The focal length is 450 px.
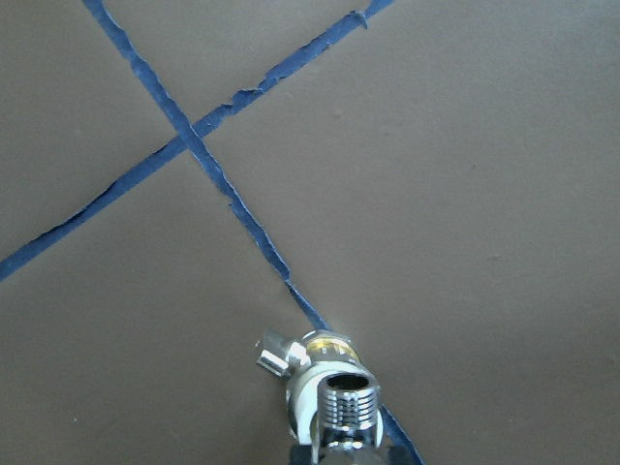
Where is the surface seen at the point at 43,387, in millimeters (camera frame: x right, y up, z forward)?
(-162, -94, 270)

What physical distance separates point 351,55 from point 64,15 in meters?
0.178

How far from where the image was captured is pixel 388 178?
268 millimetres

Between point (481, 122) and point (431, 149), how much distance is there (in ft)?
0.112

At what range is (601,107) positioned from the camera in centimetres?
26.6

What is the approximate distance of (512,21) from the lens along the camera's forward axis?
0.881 feet

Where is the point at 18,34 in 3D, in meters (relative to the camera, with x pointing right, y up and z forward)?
(-0.180, 0.121, 0.274)

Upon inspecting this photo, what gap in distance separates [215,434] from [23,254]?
0.160m

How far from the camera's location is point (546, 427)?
0.264 metres

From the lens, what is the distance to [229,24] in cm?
27.2

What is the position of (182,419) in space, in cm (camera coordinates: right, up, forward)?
(-7.7, -11.3, 26.8)

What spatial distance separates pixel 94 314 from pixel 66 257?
3.9cm

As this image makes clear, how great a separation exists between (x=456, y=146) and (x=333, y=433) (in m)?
0.184

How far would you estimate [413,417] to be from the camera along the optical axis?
26.6 centimetres

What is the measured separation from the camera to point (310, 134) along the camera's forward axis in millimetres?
270

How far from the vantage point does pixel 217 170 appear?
0.270m

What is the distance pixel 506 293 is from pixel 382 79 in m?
0.147

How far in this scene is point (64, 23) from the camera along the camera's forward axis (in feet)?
0.898
